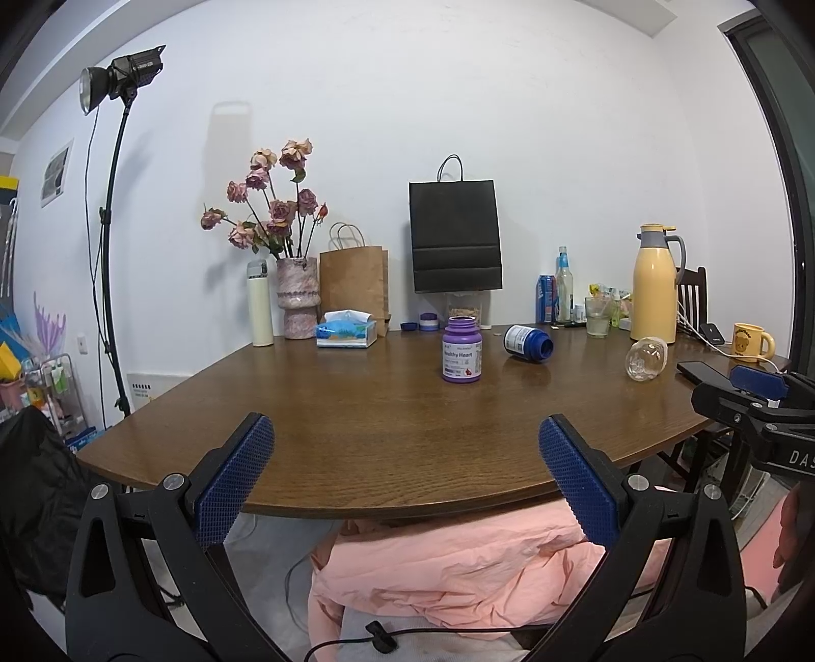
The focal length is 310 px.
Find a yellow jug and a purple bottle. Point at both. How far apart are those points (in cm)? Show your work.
Yellow jug: pixel (655, 297), depth ≈ 60.5 cm
Purple bottle: pixel (462, 338), depth ≈ 47.1 cm
Gap across the image ≈ 55.2 cm
Depth gap = 60.5 − 47.1 = 13.4 cm
Straight-line distance = √(gap across the image² + depth gap²) = √(55.2² + 13.4²) = 56.8 cm
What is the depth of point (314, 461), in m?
0.273
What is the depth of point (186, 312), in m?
0.956
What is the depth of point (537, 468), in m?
0.245
